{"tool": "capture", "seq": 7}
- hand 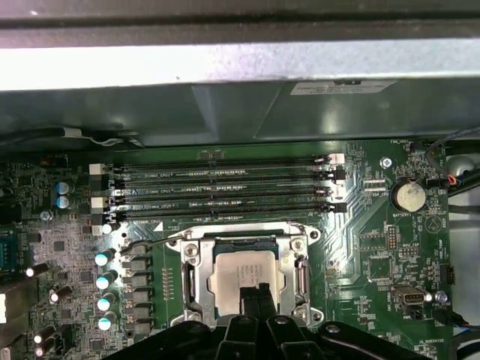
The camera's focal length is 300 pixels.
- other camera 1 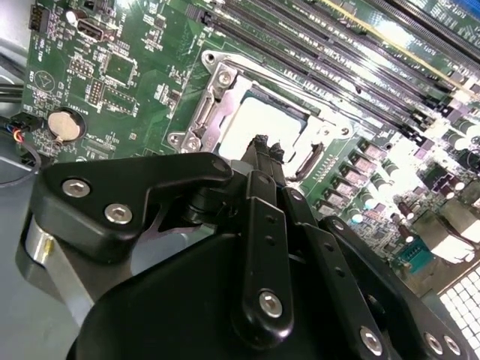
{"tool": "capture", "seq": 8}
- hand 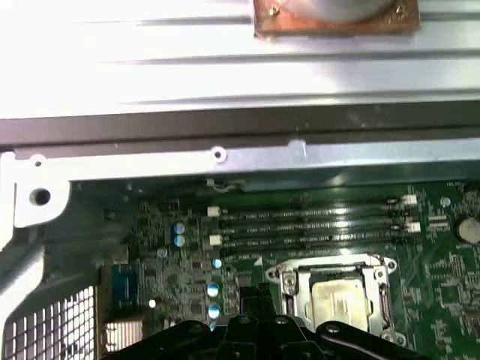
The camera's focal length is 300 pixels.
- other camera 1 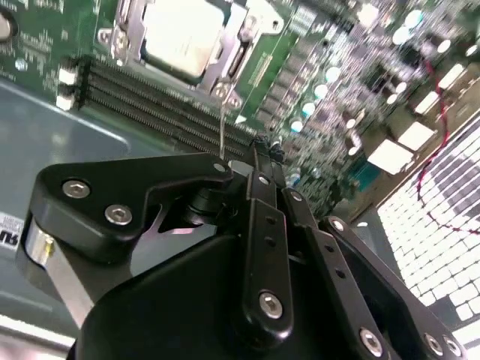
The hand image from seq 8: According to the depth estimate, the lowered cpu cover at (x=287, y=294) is 0.221 m from the camera.
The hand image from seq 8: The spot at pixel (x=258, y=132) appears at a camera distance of 0.085 m.
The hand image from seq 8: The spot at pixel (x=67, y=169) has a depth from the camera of 0.083 m.
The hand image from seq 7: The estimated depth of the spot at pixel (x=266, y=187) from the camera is 0.198 m.
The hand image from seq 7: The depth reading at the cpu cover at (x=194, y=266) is 0.195 m.
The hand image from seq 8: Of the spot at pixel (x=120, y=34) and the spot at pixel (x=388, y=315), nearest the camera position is the spot at pixel (x=388, y=315).
